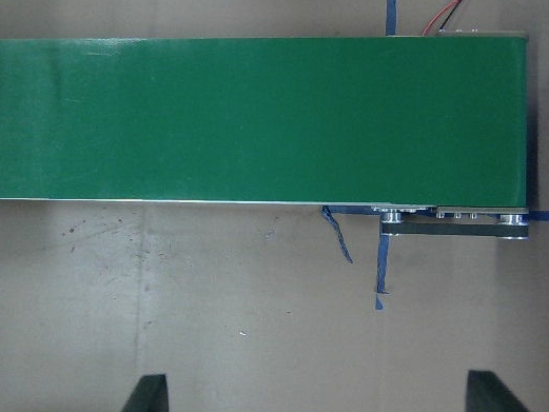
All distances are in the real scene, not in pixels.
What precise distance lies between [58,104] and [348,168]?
0.894ft

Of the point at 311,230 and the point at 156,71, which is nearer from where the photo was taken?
the point at 156,71

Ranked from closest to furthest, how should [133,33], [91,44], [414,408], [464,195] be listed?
[464,195] < [91,44] < [414,408] < [133,33]

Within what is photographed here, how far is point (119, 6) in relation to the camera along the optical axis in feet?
1.731

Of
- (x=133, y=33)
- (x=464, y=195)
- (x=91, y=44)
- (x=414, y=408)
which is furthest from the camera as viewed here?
(x=133, y=33)

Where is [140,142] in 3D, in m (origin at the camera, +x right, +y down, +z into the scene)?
(-0.122, -0.058, 0.448)

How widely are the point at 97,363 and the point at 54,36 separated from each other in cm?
35.4

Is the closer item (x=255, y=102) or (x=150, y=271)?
(x=255, y=102)

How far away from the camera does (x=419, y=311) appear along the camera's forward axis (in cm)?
49.5

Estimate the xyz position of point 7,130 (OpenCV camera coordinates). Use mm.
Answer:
(-248, -71, 458)

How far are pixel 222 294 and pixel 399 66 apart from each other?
282mm

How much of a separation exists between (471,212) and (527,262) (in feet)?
0.393

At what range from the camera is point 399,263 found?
1.634ft

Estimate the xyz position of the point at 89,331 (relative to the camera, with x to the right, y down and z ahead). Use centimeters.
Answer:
(-19.7, 13.3, 52.1)

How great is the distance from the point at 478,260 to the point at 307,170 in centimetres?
20.5

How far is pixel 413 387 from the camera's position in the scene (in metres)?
0.494

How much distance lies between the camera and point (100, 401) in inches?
20.41

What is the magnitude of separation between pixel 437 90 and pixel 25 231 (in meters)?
0.442

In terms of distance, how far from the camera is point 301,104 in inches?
17.27

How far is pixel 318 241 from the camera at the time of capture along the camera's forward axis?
0.505 metres

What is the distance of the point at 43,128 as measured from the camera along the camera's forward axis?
0.455 meters

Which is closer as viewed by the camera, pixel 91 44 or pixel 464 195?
pixel 464 195

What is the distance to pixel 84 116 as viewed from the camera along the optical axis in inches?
17.82
